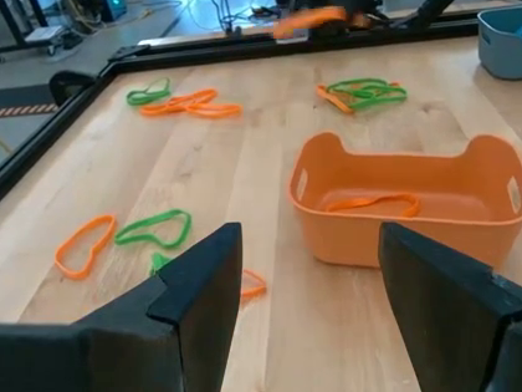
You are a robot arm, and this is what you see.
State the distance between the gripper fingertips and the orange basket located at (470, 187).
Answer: ~25.4 centimetres
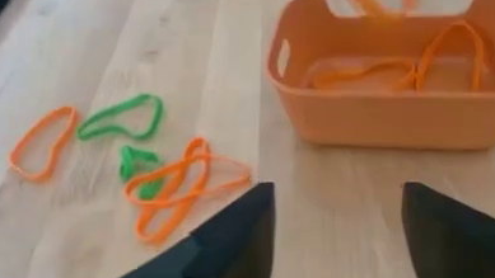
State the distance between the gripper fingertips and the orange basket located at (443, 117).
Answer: ~13.6 centimetres
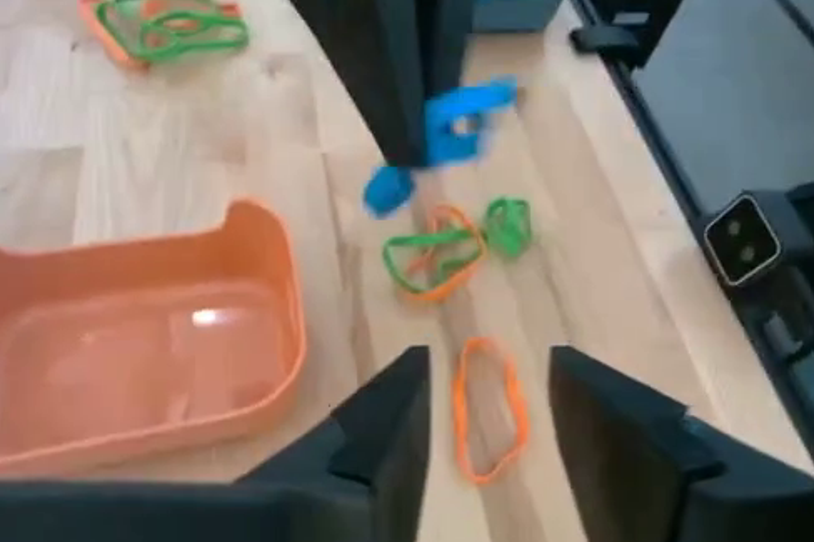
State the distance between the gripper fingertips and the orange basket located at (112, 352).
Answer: ~22.6 centimetres
